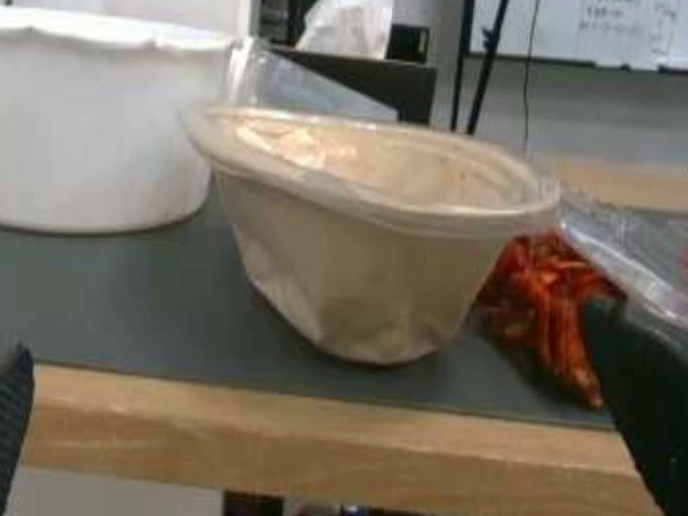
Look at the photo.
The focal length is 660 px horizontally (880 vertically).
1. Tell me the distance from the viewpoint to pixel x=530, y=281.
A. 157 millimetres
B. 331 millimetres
B
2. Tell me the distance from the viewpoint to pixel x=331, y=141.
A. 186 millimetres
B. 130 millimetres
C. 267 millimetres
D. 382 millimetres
D
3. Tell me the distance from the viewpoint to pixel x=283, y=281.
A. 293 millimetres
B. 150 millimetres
A
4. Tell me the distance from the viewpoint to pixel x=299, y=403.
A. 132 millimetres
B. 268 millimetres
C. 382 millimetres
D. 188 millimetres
B
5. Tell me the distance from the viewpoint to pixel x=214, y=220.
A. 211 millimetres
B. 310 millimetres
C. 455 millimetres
C
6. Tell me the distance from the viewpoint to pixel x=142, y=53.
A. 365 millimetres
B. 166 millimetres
A
